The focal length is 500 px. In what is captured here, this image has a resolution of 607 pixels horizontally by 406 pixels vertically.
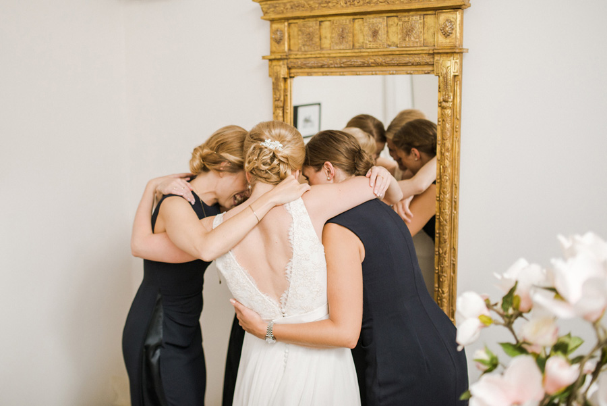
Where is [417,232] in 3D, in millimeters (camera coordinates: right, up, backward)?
(496, -126, -2154)

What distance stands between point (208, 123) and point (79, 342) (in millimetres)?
1343

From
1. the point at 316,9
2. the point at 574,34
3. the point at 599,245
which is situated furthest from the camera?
the point at 316,9

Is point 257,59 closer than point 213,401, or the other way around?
point 257,59

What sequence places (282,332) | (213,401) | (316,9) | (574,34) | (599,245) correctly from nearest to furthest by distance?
(599,245)
(282,332)
(574,34)
(316,9)
(213,401)

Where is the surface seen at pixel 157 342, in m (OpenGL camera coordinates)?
(-0.58, -0.56, -1.98)

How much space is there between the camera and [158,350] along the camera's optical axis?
1.98m

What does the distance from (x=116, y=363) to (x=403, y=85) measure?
7.32 feet

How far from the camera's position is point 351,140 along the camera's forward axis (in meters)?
1.68

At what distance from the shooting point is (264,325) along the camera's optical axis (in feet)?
5.25

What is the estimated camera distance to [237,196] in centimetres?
200

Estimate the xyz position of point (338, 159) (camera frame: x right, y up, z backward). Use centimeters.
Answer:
(12, 15, -167)

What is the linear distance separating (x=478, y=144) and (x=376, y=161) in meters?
0.42

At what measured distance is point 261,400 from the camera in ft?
5.27

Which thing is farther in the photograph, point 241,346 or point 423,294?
point 241,346

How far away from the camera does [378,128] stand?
2.14 m

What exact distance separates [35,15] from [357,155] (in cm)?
169

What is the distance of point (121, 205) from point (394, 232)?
1833 mm

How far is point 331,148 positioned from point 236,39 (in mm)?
1102

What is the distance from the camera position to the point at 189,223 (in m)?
1.69

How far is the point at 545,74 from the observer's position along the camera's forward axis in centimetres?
190

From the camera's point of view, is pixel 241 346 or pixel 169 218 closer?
pixel 169 218

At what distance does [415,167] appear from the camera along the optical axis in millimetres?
2113
